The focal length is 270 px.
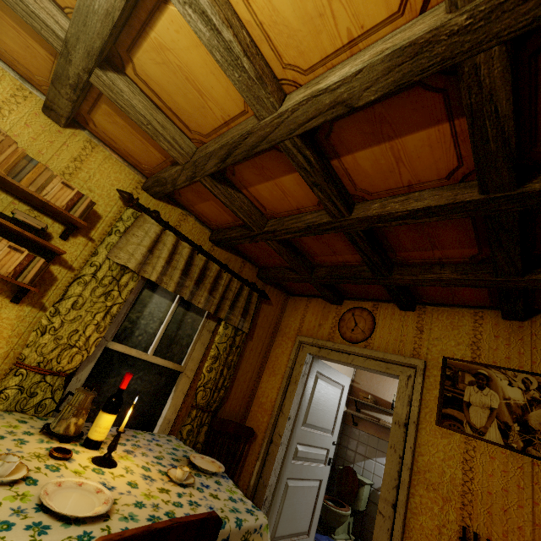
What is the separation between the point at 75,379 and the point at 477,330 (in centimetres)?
345

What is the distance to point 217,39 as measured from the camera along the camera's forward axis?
1.16 meters

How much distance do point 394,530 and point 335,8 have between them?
326 cm

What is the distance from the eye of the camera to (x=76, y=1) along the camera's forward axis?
4.39ft

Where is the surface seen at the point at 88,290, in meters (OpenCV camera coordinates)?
(-1.41, 0.15, 2.09)

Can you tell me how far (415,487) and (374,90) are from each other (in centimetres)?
280

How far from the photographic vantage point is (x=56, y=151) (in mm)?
2094

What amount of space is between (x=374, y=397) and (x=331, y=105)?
16.9ft

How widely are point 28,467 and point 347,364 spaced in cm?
274

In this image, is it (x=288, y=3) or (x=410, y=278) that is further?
(x=410, y=278)

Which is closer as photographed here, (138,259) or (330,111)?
(330,111)

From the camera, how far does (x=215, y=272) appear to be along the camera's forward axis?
9.52 feet

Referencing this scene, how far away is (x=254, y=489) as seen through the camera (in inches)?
115

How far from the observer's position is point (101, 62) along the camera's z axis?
1537 millimetres

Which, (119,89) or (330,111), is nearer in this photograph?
(330,111)

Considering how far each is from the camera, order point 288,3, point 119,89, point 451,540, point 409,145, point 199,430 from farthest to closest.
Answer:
point 199,430 → point 451,540 → point 119,89 → point 409,145 → point 288,3

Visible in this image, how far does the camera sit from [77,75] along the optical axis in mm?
1594

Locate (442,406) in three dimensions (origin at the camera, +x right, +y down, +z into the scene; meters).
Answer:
(1.48, 1.17, 2.33)

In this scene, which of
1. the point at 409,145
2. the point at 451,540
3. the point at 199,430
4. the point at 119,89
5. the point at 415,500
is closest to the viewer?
the point at 409,145

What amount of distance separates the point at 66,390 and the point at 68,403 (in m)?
0.45

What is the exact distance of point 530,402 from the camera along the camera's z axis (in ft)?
6.64

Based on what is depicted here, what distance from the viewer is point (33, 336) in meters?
1.88

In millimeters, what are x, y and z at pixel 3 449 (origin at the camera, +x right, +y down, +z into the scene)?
(-1341, 899, 1360)
